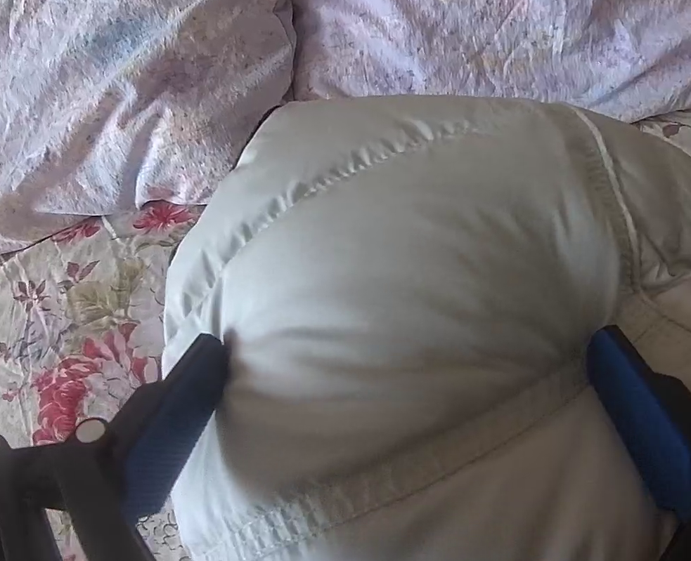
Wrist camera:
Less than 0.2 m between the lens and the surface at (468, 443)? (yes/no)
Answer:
yes
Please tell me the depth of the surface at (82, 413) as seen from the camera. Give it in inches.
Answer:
8.5 in
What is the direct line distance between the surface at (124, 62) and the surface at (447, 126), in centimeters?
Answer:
28.5 cm
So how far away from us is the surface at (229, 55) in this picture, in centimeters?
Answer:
28.8 cm
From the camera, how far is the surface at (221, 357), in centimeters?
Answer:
10.9 cm
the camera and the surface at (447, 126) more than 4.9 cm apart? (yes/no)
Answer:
yes
